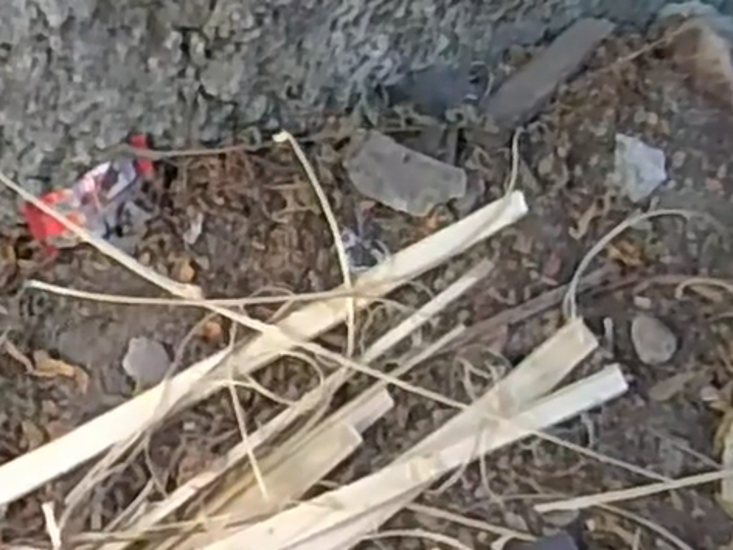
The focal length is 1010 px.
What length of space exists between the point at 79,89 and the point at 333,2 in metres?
0.236

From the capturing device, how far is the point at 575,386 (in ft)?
2.962

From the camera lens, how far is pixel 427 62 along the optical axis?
3.392 feet

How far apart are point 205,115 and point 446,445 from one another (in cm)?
35.1

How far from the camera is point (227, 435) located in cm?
83.2

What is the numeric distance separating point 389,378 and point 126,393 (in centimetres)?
22.0

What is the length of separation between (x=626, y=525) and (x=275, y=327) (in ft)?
1.098

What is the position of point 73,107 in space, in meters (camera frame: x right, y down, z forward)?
(-0.233, -0.133, 0.785)

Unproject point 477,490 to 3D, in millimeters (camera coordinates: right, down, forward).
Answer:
(89, 175, 855)

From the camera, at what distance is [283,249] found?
90.8cm

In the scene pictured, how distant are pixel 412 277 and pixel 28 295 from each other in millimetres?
333

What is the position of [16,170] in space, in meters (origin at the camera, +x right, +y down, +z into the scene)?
(-0.292, -0.088, 0.821)

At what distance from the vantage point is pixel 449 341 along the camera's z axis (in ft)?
2.953

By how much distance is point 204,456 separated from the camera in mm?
824

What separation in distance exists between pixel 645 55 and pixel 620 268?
259mm

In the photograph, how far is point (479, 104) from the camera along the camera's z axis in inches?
38.46

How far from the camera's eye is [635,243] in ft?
3.270

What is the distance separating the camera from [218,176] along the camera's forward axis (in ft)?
2.956
